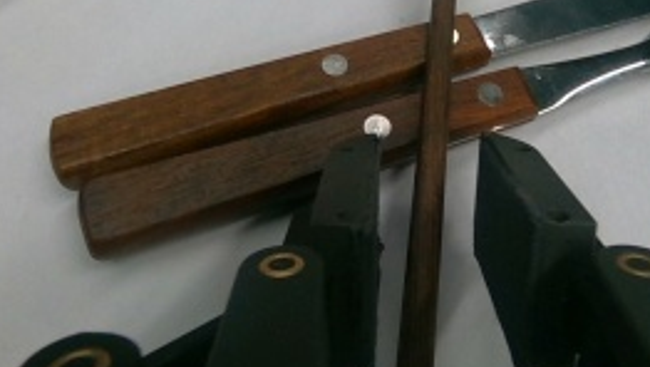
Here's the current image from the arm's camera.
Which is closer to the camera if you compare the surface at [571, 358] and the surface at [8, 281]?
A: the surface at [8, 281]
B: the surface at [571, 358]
B
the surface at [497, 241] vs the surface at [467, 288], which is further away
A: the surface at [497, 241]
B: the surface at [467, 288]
B
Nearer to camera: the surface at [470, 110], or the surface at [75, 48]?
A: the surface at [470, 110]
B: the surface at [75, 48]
A
